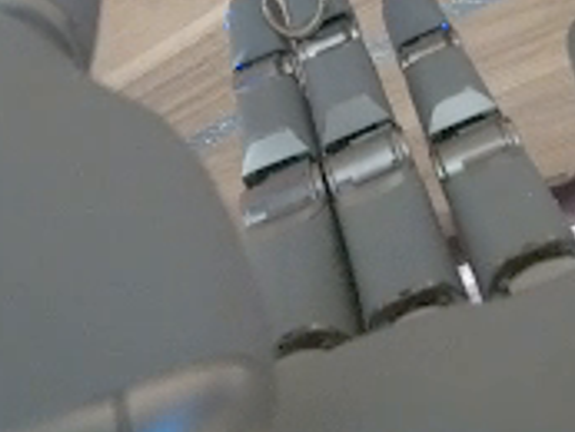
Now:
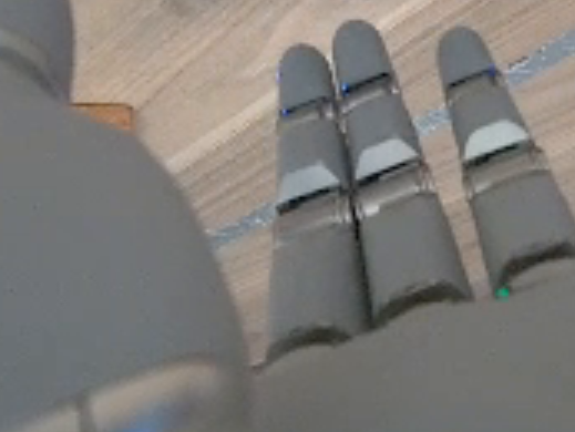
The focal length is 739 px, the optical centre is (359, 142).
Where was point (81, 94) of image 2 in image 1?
out of view
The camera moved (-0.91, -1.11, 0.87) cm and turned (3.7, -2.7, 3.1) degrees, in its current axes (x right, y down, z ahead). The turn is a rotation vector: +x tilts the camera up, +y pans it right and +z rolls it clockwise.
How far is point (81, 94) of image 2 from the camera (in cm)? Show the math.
Match in image 1: out of view, so can't triangulate
Depth by eye ~ 30.1 cm
